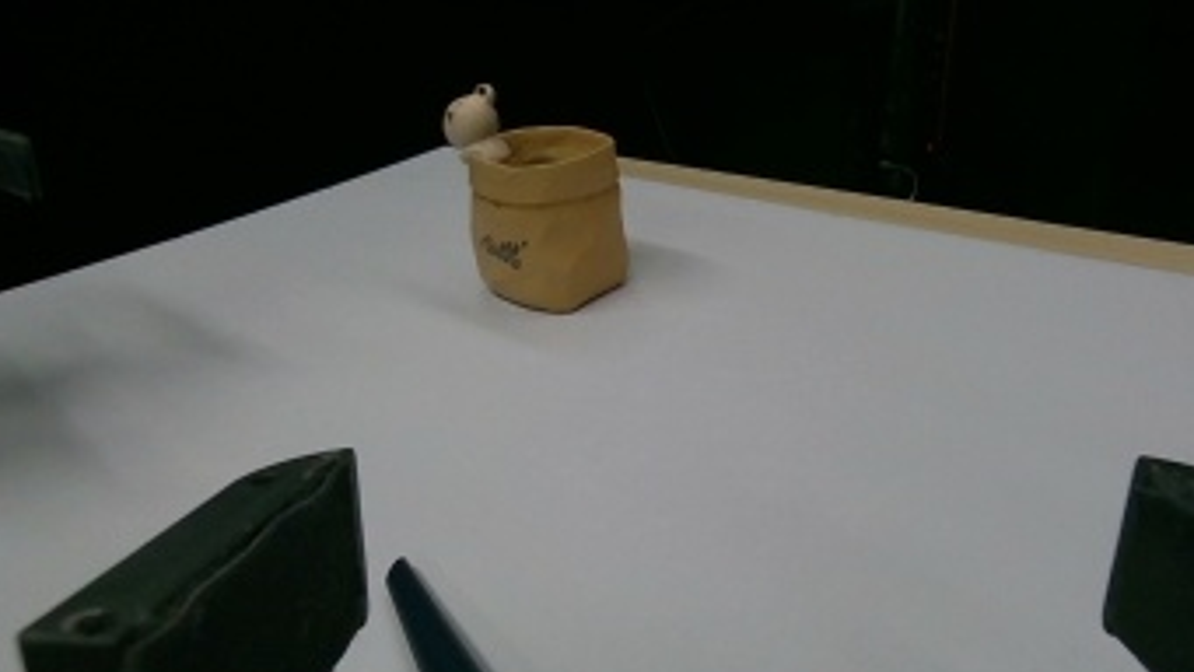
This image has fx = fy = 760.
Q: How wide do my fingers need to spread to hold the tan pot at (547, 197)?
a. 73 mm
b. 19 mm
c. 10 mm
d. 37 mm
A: a
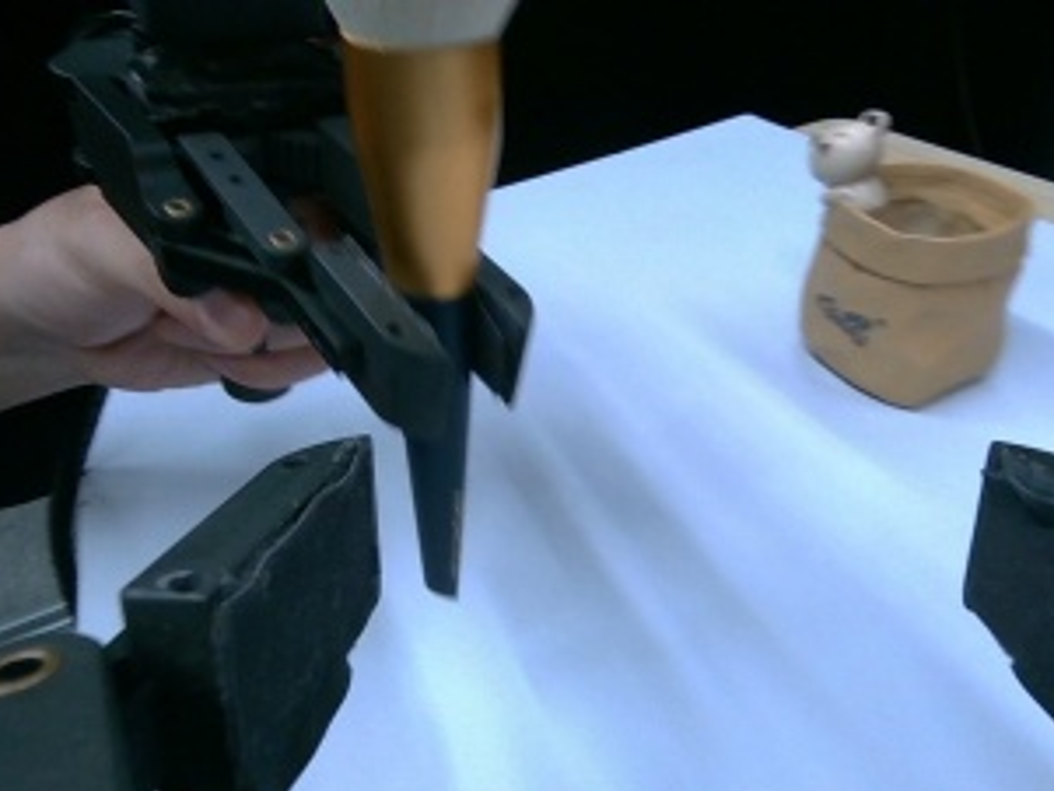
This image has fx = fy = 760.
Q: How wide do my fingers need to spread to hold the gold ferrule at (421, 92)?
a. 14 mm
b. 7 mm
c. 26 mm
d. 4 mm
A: c
